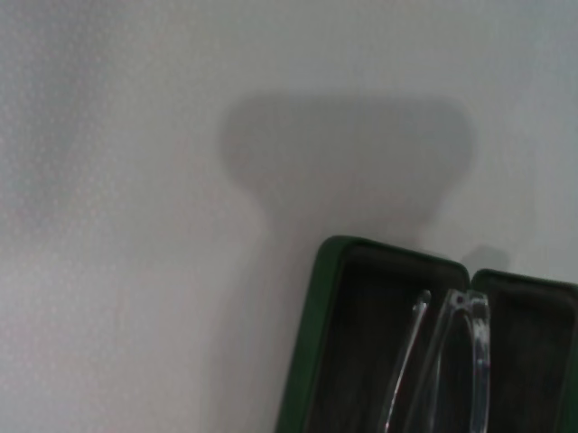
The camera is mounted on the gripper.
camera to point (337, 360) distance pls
Around 19.3 centimeters
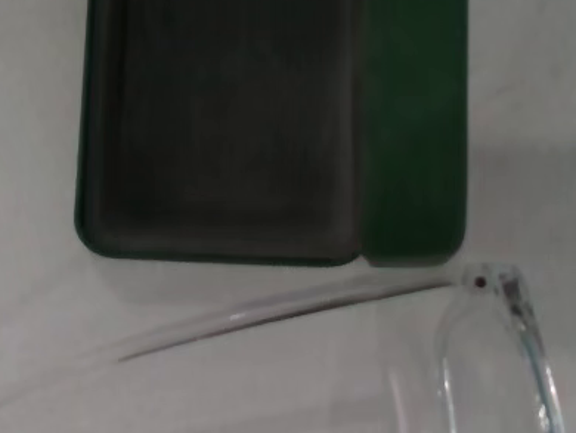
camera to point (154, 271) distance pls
Around 20.5 centimeters
